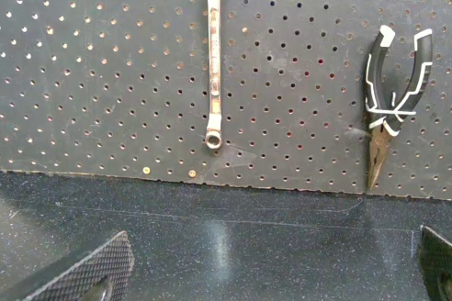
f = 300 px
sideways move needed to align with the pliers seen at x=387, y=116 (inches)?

Right 4.0 in.

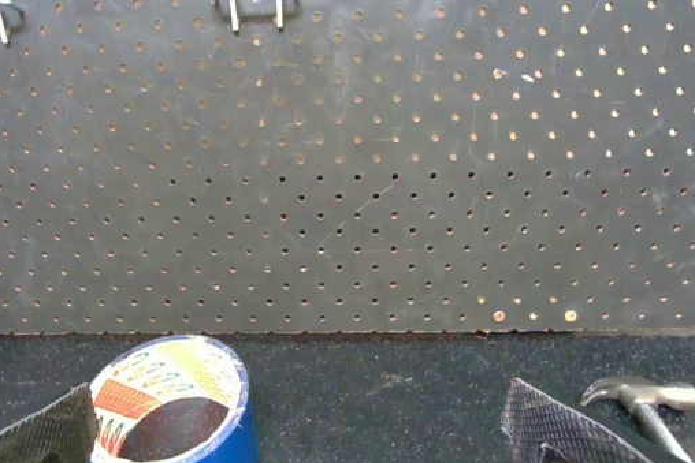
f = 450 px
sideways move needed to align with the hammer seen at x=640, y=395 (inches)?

Right 7.8 in.

